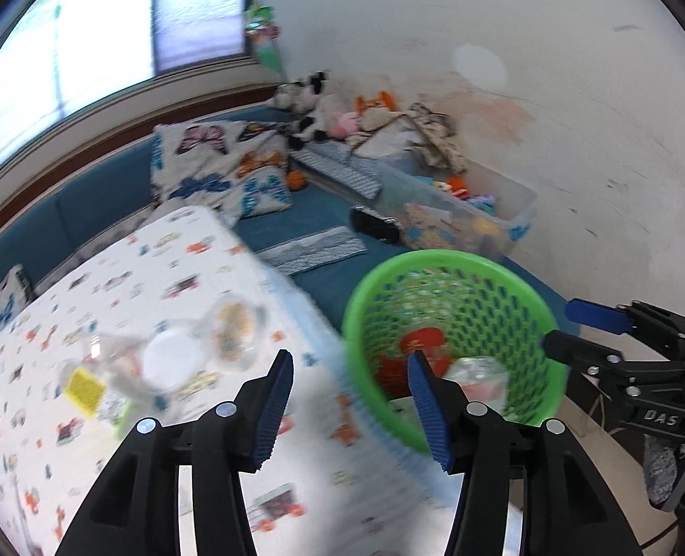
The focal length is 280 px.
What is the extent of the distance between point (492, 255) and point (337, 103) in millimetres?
890

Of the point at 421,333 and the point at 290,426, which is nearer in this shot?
the point at 290,426

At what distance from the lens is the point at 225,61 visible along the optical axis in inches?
52.50

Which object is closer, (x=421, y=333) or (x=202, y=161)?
(x=421, y=333)

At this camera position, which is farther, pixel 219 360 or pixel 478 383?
pixel 478 383

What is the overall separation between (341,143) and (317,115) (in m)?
0.183

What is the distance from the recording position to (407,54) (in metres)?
0.759

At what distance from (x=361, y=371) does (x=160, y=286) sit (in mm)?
288

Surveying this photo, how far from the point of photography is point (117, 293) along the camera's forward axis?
316 millimetres

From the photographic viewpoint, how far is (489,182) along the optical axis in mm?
783

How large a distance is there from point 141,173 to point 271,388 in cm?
120.0

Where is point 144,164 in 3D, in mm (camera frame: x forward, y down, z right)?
(859, -463, -800)

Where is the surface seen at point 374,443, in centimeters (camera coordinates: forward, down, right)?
(19.9, 13.4, 2.6)

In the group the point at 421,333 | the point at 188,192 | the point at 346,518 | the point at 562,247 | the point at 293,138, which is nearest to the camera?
the point at 346,518

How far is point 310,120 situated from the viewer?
108.7 centimetres

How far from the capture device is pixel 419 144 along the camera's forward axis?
838 mm

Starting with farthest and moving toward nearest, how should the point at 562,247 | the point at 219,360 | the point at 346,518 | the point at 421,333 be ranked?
1. the point at 562,247
2. the point at 421,333
3. the point at 219,360
4. the point at 346,518

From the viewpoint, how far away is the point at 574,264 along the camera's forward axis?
651 millimetres

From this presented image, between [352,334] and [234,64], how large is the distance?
1.987 meters

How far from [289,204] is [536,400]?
99.9 cm

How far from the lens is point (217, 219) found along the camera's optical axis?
44.0 centimetres

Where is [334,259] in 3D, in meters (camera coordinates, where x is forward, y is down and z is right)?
(0.812, -0.053, -0.022)

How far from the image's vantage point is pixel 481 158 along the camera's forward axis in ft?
2.560
